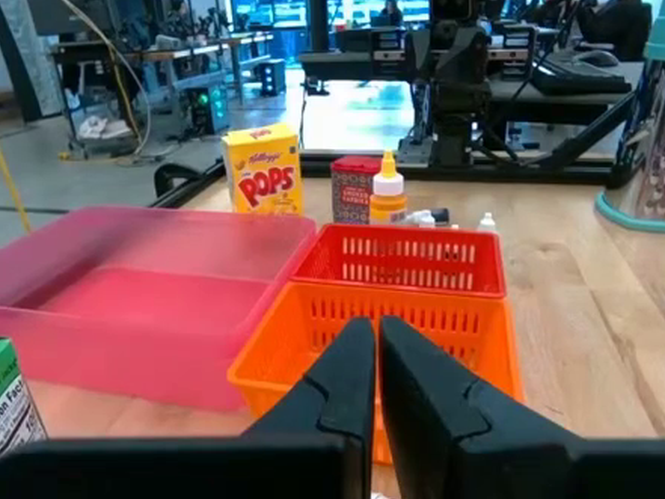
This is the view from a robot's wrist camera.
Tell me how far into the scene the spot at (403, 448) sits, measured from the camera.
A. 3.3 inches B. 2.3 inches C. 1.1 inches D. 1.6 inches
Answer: A
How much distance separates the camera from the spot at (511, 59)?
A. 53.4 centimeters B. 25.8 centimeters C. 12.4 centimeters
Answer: A
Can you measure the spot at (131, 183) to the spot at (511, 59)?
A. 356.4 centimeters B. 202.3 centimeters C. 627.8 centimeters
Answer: A
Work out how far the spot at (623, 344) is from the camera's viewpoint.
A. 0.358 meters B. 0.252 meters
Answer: A
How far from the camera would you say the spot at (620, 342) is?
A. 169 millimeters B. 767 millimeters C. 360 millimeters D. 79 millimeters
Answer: C
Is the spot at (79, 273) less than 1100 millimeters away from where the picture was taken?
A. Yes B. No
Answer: A
